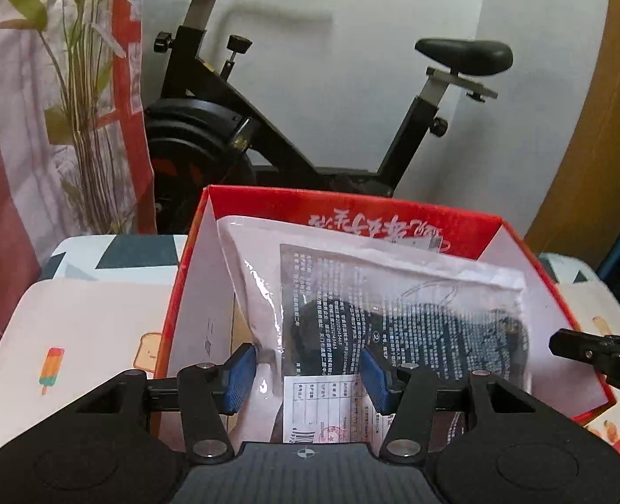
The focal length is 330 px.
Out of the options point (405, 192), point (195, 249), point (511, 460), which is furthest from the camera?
point (405, 192)

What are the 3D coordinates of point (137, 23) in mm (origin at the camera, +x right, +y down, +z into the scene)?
(-312, -428, 435)

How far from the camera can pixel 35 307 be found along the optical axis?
10.79 inches

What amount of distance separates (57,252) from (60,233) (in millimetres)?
30

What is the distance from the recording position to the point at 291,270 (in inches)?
5.81

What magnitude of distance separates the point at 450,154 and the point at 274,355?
3.600 feet

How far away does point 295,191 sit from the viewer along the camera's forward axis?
0.273 metres

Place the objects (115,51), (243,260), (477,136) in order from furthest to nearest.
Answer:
1. (477,136)
2. (115,51)
3. (243,260)

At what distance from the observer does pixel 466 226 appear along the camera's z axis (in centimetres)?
30.7

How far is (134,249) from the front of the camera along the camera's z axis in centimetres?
37.8

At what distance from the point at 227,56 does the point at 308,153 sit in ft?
1.355

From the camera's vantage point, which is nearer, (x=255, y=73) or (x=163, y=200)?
(x=163, y=200)

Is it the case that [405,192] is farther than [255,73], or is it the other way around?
[405,192]

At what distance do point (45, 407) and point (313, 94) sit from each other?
3.243 ft

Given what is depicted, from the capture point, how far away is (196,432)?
6.1cm

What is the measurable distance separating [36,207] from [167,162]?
1.508 feet

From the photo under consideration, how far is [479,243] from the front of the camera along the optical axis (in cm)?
32.1

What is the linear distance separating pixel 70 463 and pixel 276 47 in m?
1.017

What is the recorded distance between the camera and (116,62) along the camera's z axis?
0.411m

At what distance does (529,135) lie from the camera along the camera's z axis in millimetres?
642

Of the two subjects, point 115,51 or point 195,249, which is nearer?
point 195,249

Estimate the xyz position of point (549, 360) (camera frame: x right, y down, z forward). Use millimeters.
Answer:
(206, 89, 215)

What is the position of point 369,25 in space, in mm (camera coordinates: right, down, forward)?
(178, -677, 799)
